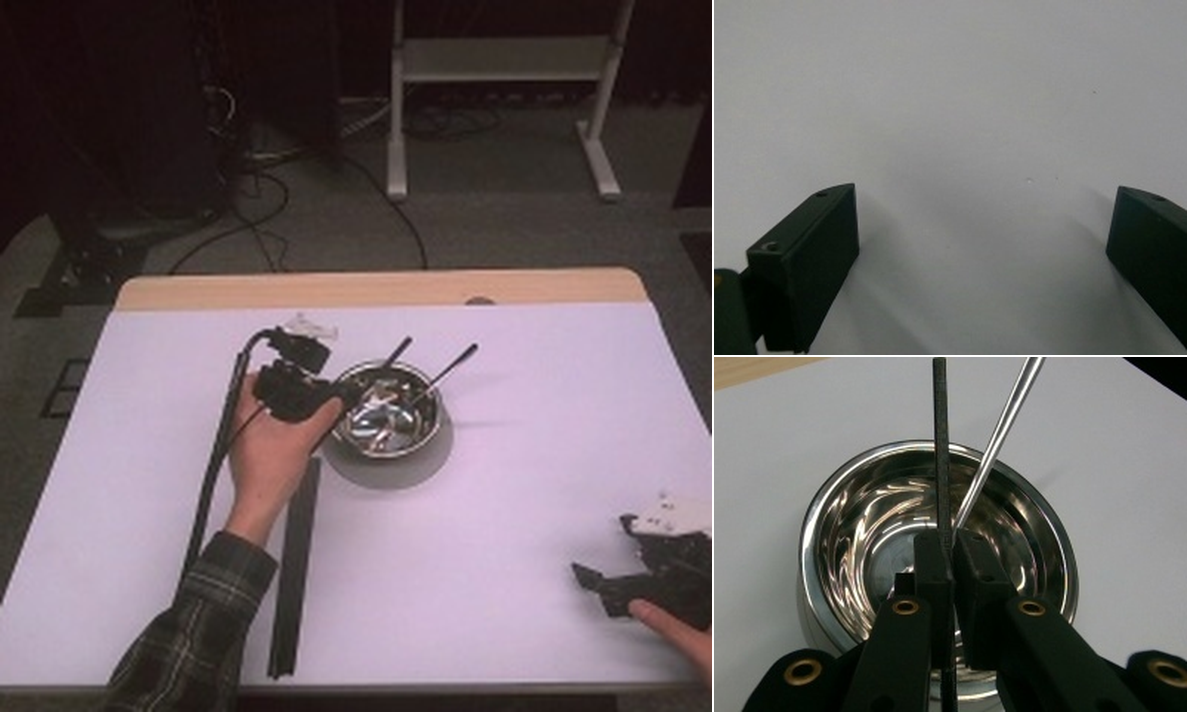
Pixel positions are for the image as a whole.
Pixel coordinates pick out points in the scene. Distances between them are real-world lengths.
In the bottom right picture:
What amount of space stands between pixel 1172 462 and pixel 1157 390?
118mm

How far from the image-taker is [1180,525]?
0.289 metres

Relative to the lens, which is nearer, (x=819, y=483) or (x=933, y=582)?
(x=933, y=582)

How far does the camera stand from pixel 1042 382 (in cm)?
34.2

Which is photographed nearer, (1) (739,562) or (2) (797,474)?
(1) (739,562)

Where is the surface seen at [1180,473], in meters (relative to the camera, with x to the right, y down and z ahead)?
(0.217, -0.058, 0.325)

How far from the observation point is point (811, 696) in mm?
50

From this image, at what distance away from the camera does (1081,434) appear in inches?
12.42

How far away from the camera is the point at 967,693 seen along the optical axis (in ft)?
0.406

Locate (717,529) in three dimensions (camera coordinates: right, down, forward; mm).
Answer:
(-140, -3, 180)

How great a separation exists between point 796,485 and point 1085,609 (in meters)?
0.212

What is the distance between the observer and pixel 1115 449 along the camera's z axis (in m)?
0.318

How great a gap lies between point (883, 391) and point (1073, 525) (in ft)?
0.633

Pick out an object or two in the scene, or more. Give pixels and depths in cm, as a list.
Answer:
- thin dark chopstick [940, 446]: 11.2 cm
- slim silver utensil handle [998, 439]: 18.9 cm

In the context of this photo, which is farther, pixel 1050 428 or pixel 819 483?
pixel 1050 428

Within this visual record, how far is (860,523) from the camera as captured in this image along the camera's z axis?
17.8 cm

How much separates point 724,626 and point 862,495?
0.100 meters

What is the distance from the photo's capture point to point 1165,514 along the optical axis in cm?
29.1
